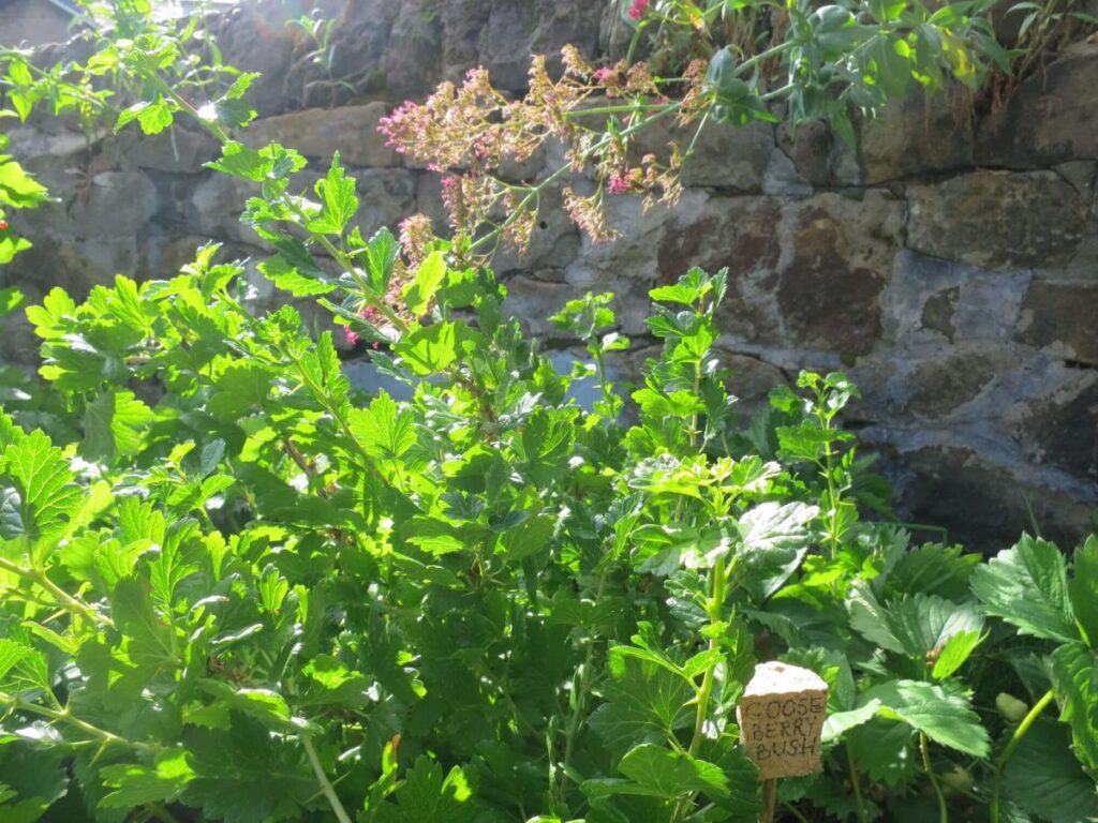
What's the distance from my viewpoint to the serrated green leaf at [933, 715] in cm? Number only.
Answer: 78.4
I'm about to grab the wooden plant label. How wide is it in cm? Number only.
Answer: 4.1
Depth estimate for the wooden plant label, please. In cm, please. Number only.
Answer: 70.0
